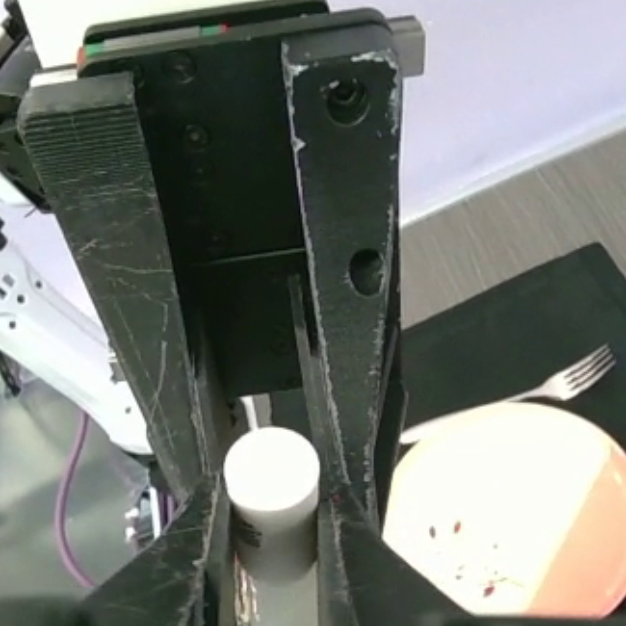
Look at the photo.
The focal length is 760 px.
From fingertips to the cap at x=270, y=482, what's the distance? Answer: About 0.027 m straight-line.
